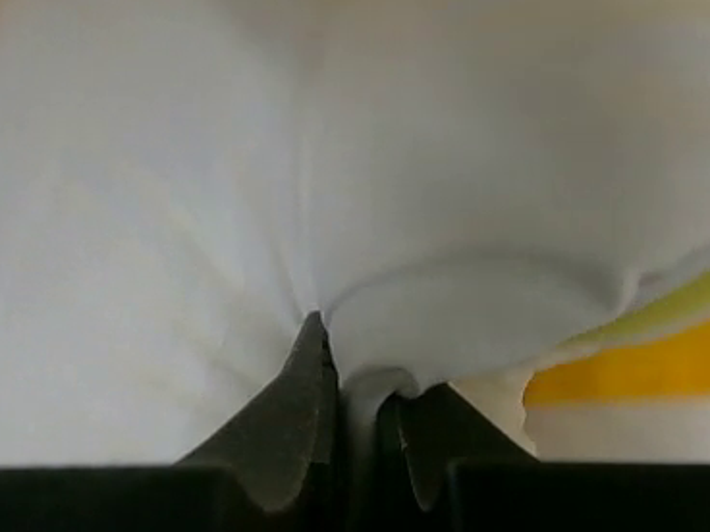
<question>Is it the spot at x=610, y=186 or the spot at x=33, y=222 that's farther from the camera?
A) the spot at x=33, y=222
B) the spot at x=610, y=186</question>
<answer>A)</answer>
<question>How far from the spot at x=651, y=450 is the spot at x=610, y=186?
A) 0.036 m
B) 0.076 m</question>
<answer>B)</answer>
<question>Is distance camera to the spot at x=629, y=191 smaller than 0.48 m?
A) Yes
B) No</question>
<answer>A)</answer>
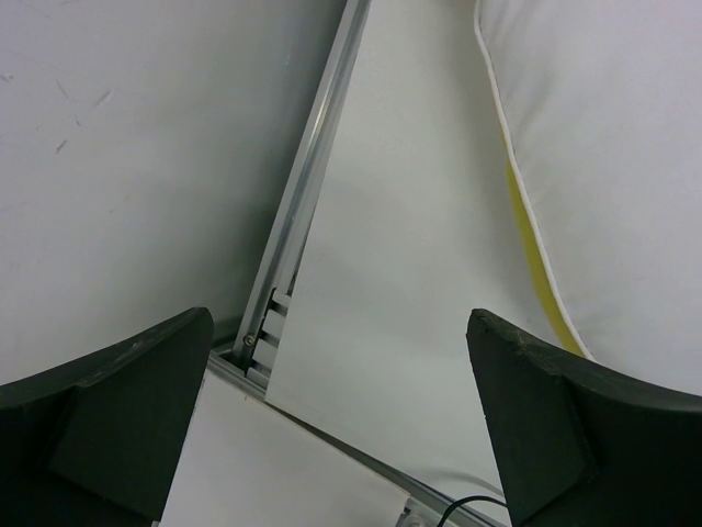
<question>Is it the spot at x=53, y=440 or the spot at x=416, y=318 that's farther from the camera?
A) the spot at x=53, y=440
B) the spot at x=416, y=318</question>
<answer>B)</answer>
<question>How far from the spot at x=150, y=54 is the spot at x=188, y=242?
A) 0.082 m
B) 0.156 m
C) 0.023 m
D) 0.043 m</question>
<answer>B)</answer>
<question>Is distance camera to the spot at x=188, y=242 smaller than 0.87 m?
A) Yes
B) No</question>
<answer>A)</answer>
